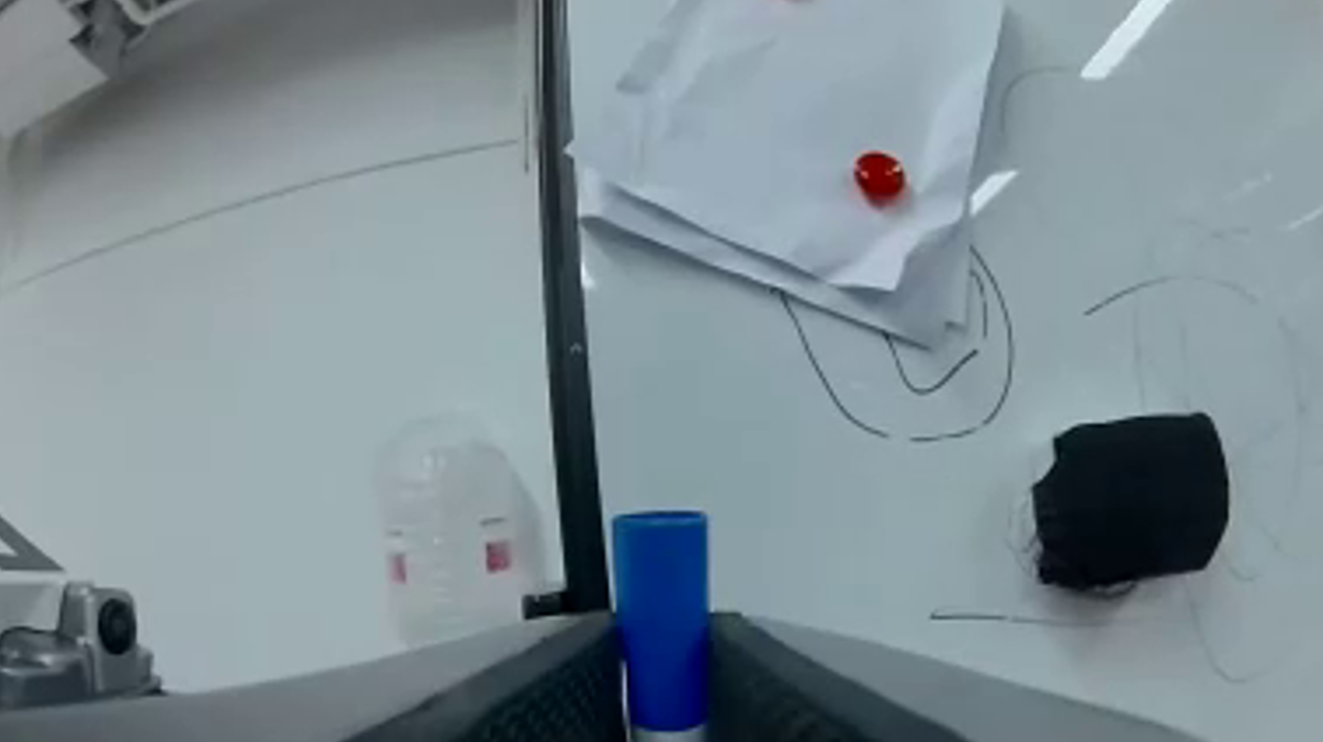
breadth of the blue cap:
1.8 cm
